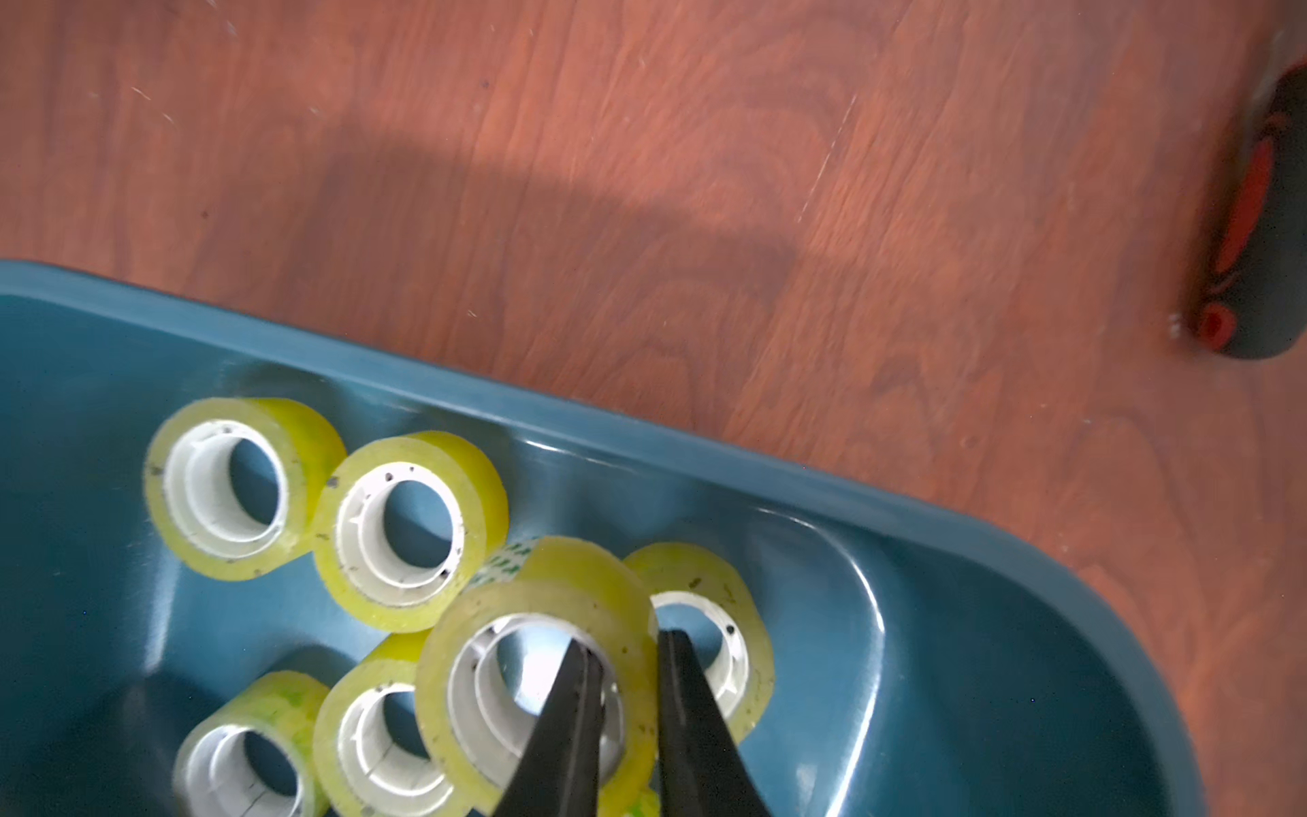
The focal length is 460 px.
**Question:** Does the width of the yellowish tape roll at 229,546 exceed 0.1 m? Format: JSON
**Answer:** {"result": false}

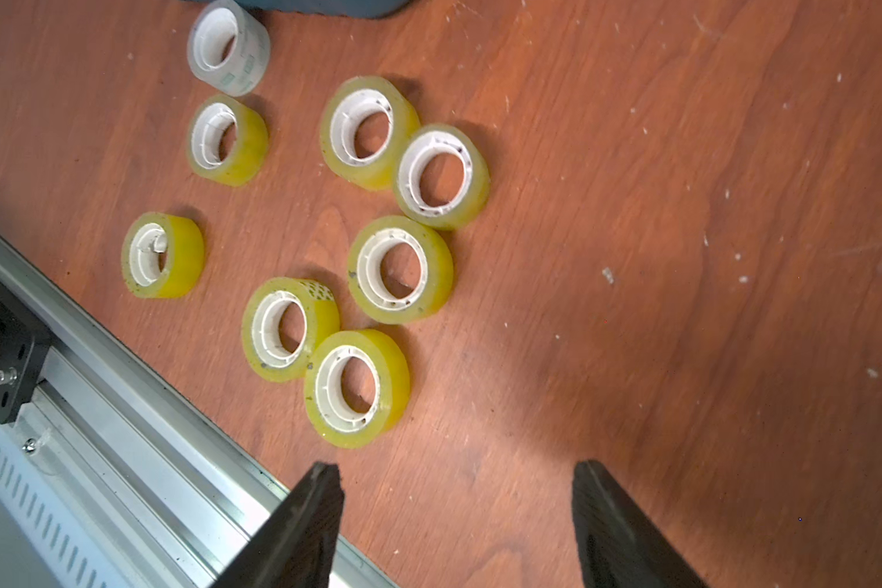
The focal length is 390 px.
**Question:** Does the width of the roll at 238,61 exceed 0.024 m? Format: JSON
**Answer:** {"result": true}

